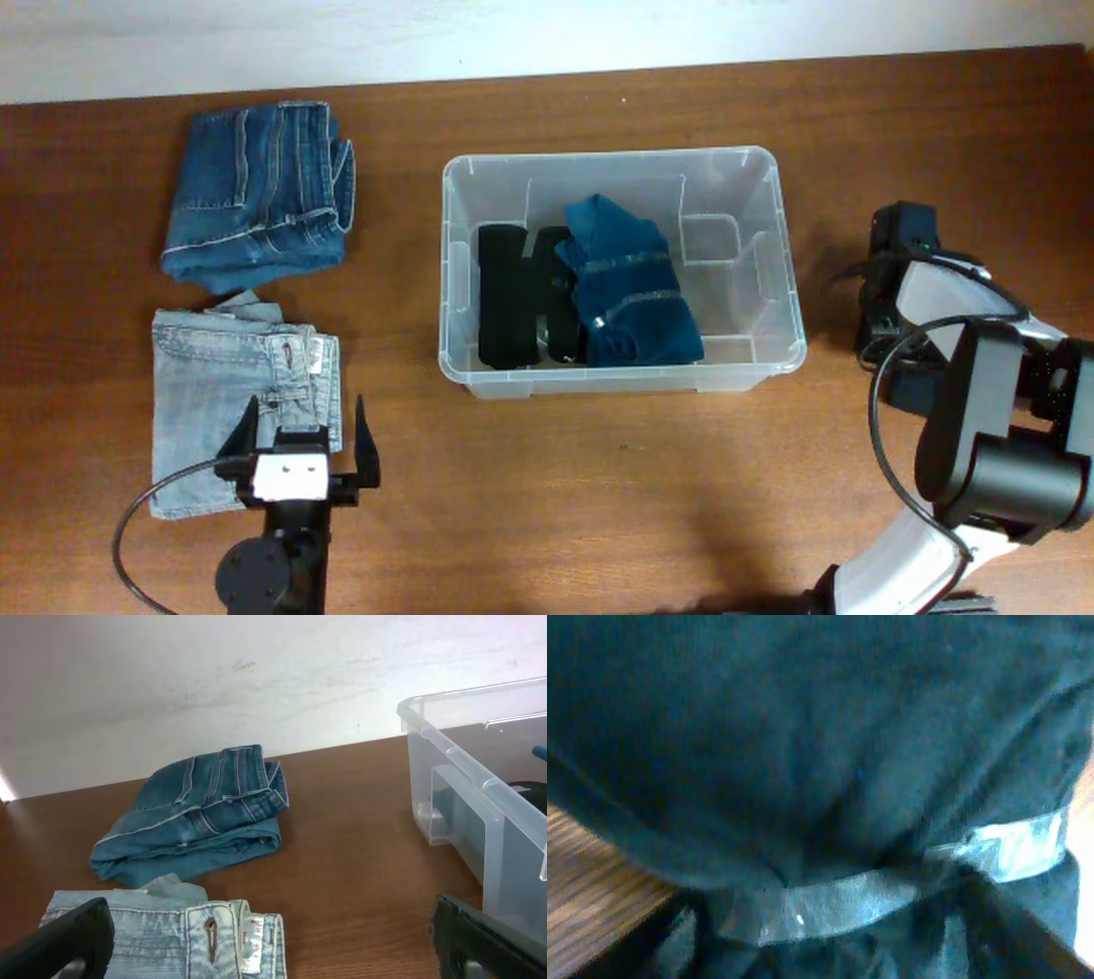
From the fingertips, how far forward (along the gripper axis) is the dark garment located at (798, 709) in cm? Close to 1.2 cm.
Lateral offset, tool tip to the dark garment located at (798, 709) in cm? Estimate: 0.4 cm to the left.
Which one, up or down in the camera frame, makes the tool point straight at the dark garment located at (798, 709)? The gripper should go up.
